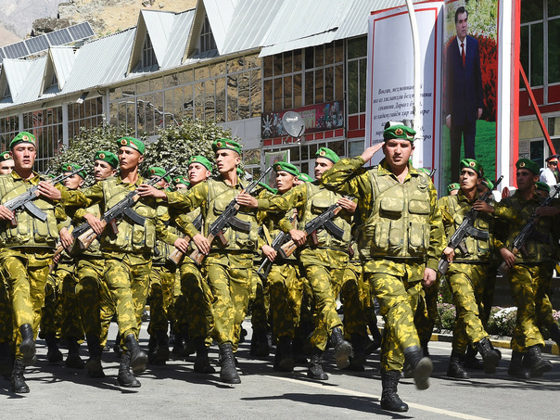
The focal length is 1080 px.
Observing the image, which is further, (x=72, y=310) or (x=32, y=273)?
(x=72, y=310)

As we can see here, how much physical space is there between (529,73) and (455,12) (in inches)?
343

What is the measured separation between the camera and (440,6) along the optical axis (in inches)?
983

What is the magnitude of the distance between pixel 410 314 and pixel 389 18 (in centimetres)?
1766

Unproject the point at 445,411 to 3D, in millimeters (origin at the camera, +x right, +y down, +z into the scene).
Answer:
(1256, 1527, 8214)

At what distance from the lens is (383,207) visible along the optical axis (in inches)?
336

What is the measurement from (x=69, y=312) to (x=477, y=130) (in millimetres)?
12842

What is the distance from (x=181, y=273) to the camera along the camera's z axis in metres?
11.2

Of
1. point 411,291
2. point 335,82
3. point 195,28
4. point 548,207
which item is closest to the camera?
point 411,291

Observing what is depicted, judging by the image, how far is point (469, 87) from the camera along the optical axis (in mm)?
23553

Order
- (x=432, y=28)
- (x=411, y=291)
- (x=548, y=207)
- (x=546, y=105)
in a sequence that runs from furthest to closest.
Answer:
1. (x=546, y=105)
2. (x=432, y=28)
3. (x=548, y=207)
4. (x=411, y=291)

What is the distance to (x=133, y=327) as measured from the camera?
382 inches

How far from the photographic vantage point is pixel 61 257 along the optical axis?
12644 millimetres

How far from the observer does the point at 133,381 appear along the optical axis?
31.5 ft

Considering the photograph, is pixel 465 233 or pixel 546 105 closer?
pixel 465 233

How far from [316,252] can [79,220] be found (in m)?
2.32

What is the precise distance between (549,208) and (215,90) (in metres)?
35.5

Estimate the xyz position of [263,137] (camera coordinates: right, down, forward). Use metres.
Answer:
(-0.63, -2.80, 41.91)

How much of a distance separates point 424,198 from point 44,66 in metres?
52.6

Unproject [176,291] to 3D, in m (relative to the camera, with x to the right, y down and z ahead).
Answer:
(-1.22, 0.96, 12.82)

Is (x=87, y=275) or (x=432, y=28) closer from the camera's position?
(x=87, y=275)

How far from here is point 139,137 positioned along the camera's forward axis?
159 feet

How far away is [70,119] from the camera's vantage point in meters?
57.3
